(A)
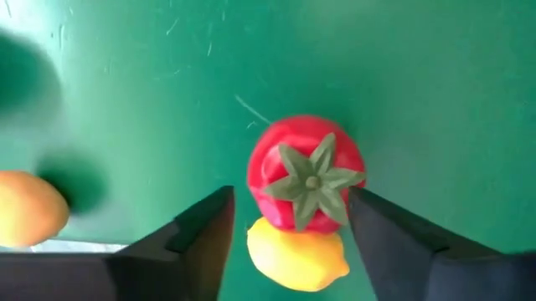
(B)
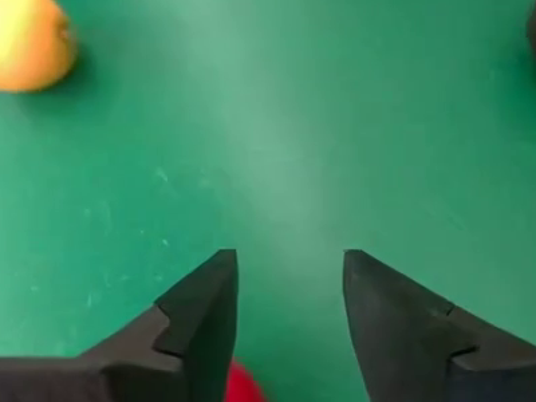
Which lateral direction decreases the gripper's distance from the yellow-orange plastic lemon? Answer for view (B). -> left
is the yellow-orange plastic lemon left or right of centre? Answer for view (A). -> left
